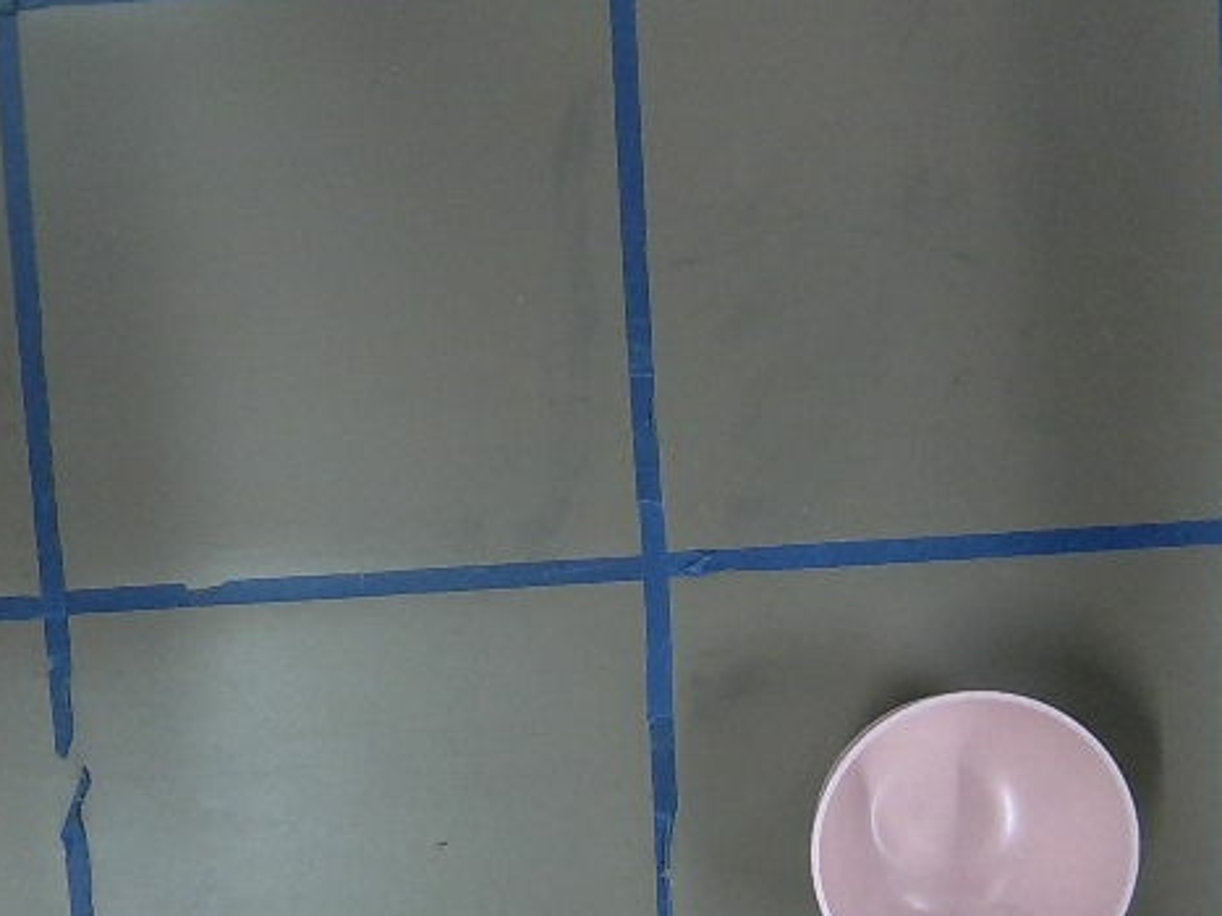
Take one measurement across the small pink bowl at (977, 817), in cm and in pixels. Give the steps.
Actual size ≈ 12.1 cm
Edge pixels: (812, 851), (1136, 851)
Apparent size = 1136 - 812 = 324 px
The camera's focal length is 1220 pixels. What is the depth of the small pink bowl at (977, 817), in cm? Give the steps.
Distance = focal length * actual size / apparent size = 1220 * 12.1 / 324 = 45.6 cm
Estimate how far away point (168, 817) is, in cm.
50.3
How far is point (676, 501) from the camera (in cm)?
48.9
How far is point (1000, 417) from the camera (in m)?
0.484
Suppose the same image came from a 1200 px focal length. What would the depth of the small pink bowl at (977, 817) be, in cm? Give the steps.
Distance = focal length * actual size / apparent size = 1200 * 12.1 / 324 = 44.8 cm
